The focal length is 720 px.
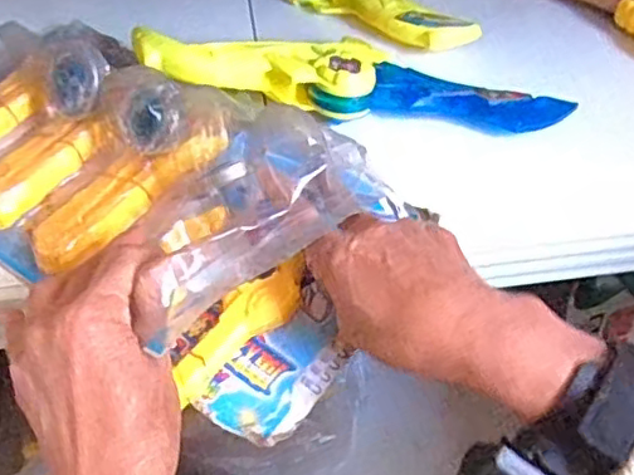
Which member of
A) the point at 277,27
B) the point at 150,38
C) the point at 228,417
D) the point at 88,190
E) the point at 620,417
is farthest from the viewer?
the point at 277,27

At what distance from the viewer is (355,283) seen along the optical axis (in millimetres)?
341

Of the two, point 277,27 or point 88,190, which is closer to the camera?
point 88,190

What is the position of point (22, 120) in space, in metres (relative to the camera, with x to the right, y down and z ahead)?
(-0.200, -0.080, 0.491)

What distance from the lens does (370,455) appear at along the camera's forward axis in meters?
0.691

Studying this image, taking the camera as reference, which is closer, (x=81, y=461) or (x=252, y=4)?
(x=81, y=461)

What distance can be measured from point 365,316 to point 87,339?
123 mm

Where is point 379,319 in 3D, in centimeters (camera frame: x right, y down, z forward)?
(2.8, 3.8, 32.8)

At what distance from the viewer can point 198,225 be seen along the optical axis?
38.8 cm

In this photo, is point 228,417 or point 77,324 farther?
point 228,417

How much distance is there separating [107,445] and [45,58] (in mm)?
297

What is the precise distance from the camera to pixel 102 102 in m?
0.457

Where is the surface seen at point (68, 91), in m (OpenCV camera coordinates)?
(-0.160, -0.094, 0.465)

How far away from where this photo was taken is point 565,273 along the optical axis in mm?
524

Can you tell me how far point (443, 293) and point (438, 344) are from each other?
0.024m

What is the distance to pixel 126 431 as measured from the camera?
11.50 inches

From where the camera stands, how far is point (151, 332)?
0.318 meters

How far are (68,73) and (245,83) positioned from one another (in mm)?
114

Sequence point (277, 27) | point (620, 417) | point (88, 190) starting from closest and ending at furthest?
point (620, 417) → point (88, 190) → point (277, 27)

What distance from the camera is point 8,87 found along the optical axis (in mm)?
491

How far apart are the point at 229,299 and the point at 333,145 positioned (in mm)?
123

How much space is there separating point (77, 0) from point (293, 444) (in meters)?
0.423

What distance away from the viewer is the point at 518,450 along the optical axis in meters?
0.308
